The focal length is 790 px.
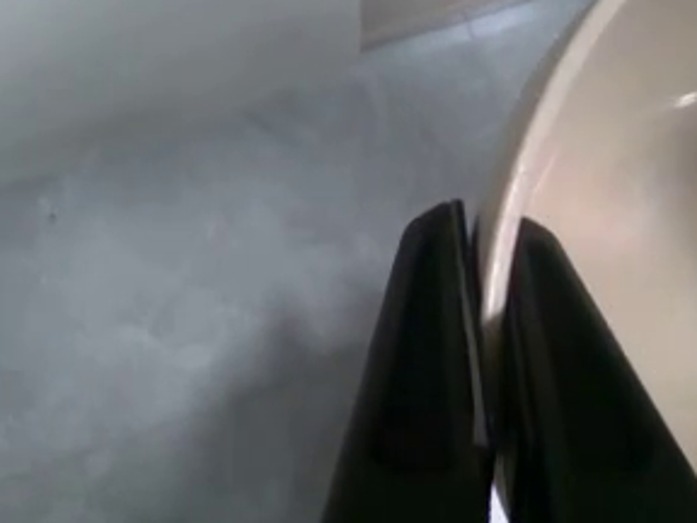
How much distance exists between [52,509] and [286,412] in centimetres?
20.1

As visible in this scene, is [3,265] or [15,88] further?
[3,265]

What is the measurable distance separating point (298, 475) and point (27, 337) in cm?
24.2

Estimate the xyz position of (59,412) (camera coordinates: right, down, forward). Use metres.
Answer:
(-0.230, 0.121, 0.656)

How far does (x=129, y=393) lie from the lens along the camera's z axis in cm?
65.6

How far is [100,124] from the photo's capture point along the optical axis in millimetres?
554

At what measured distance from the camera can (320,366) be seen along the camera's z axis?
659mm

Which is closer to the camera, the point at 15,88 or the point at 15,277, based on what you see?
the point at 15,88

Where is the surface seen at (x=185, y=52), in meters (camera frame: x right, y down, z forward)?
(-0.095, -0.123, 0.480)

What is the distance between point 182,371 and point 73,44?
1.010 ft

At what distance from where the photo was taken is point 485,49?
69.8 cm

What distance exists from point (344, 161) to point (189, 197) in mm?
131

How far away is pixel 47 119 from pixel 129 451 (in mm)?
279

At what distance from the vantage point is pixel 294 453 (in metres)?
0.651

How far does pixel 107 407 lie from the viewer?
656mm

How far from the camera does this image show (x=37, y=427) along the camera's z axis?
0.655 meters

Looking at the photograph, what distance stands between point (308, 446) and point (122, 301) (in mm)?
191

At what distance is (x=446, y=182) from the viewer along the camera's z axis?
0.683 m

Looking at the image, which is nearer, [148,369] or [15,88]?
[15,88]

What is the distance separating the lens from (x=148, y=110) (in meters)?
0.560

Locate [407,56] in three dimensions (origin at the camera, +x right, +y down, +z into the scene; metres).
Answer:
(0.053, -0.178, 0.692)
